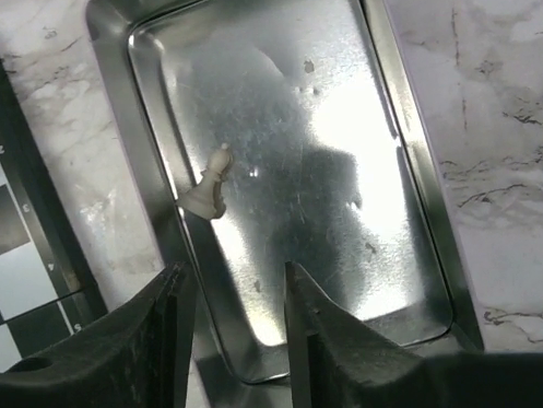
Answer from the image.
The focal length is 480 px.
Query: Which of the point at (x=169, y=356) and the point at (x=391, y=226) is the camera farther from?
Result: the point at (x=391, y=226)
Query: Depth reading at the point at (x=514, y=247)? [inches]
Result: 8.9 in
Query: So how far away from us is the point at (x=458, y=155) in this picture? [inches]
Result: 8.9 in
Query: Where along the depth axis is the point at (x=232, y=241), counting from the camera? [inches]
Result: 9.3 in
